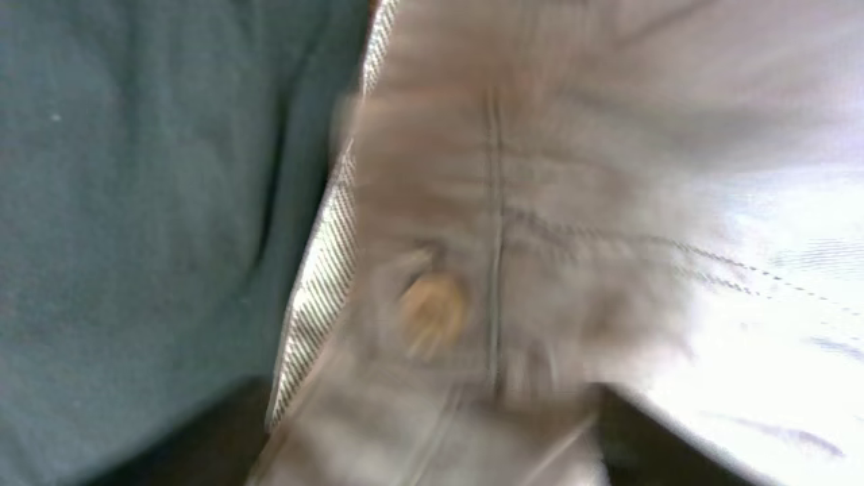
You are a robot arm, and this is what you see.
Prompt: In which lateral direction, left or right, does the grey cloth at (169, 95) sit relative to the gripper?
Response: Left.

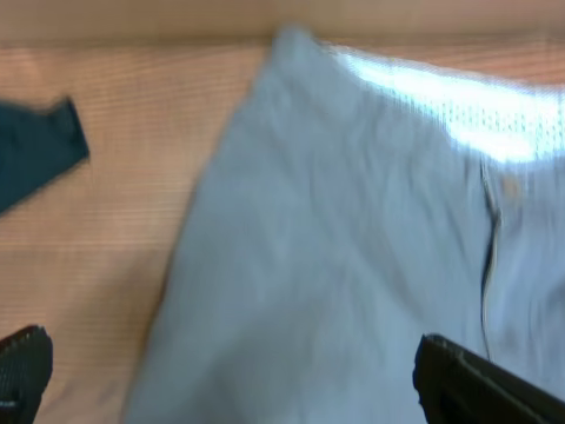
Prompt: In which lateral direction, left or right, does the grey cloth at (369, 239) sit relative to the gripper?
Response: Right.

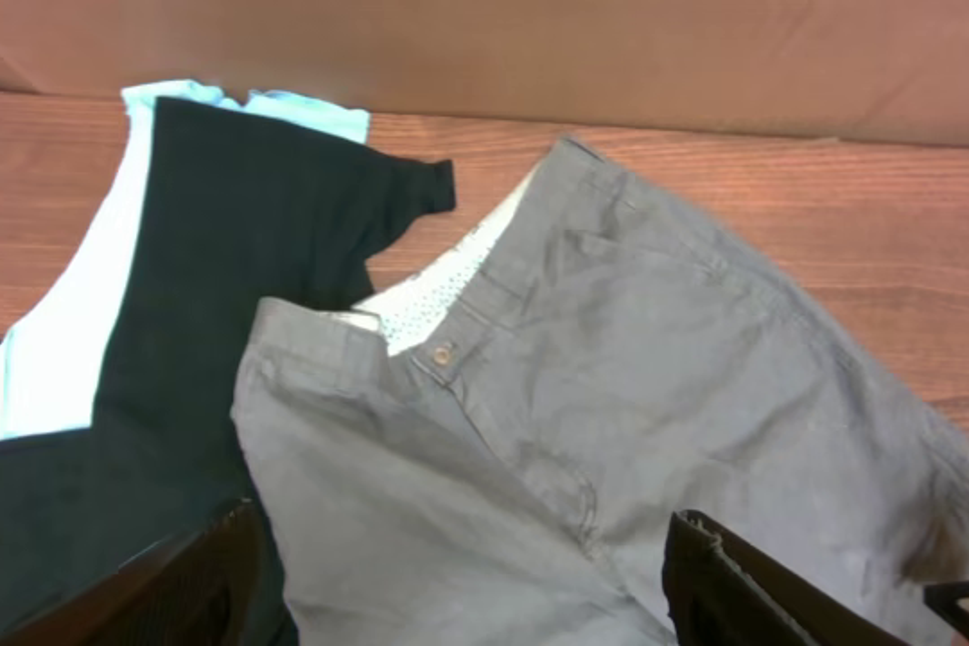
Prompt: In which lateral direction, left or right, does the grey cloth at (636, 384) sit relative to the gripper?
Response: Right.

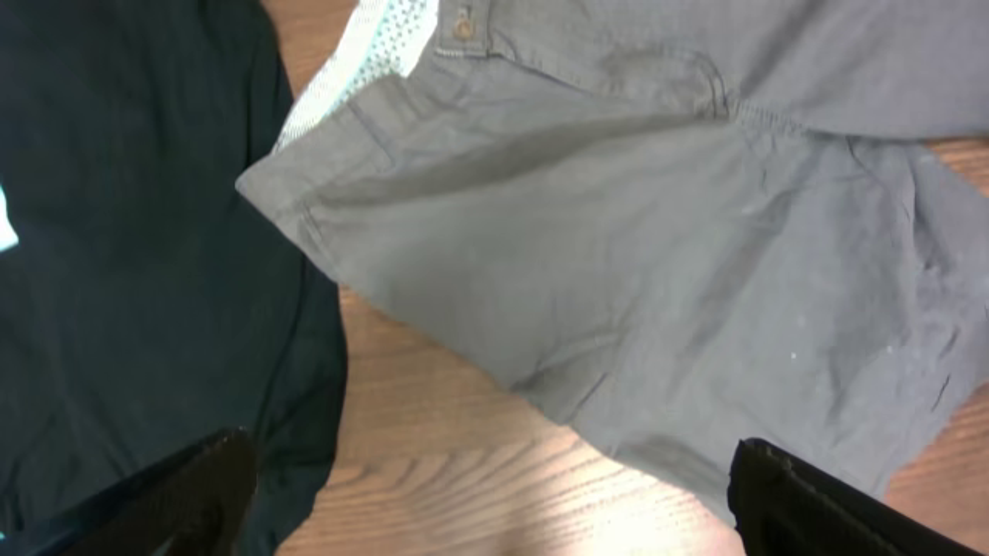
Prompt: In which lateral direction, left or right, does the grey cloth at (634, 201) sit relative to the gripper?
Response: Right.

